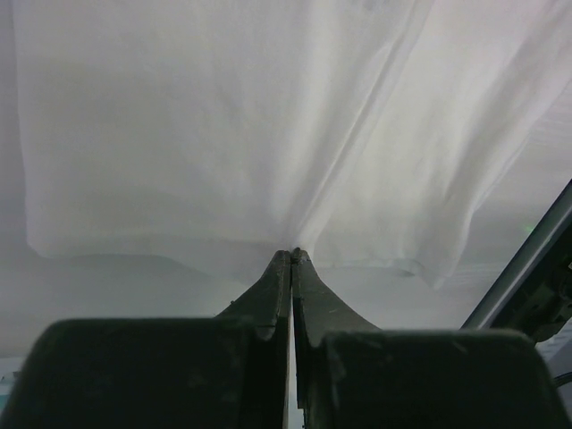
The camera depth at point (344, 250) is 20.3 cm.
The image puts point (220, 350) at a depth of 3.3 cm.
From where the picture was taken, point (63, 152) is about 13.3 cm away.
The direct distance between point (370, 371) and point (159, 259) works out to 16.1 cm.
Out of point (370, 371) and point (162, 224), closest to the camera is point (370, 371).
